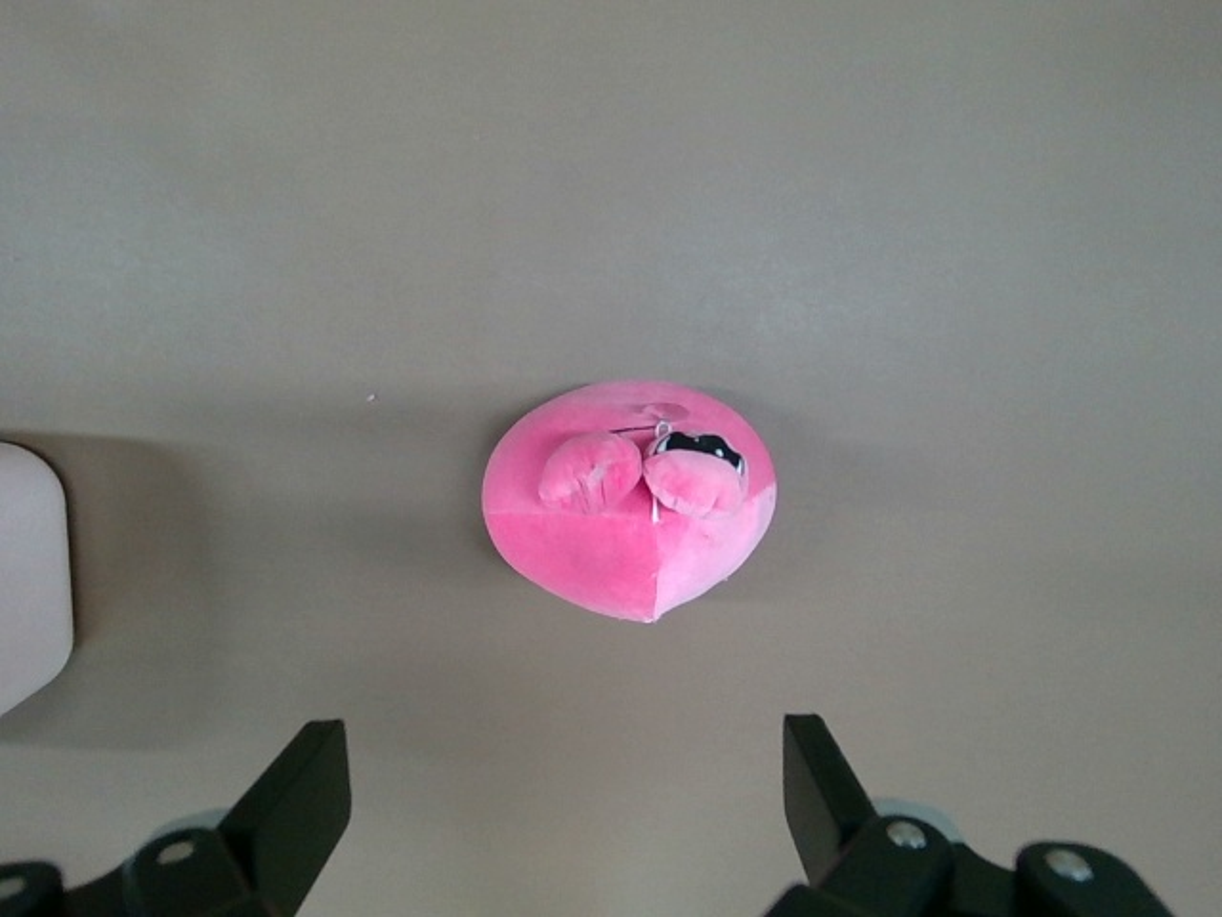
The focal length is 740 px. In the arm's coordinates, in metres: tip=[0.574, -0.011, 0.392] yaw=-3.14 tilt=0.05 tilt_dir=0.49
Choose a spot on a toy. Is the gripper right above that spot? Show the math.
Toy: pixel (631, 491)
Spot straight below the gripper: (612, 508)
Gap right in the image ≈ 0.010 m
Gap up in the image ≈ 0.010 m
Image right, in the arm's axes = (cos(yaw), sin(yaw)) = (cos(-3.14), sin(-3.14)) = (-1.000, -0.002)
Image up, in the arm's axes = (-sin(yaw), cos(yaw)) = (0.002, -1.000)
Move = gap right * image right + gap up * image up = 0.010 * (-1.000, -0.002) + 0.010 * (0.002, -1.000) = (-0.010, -0.010) m
New position = tip + move = (0.574, -0.011) + (-0.010, -0.010) = (0.564, -0.021) m
Length of the move = sqrt((-0.010)^2 + (-0.010)^2) = 0.014 m
Lined up (within 0.02 m)? 0.014 < 0.02, so yes
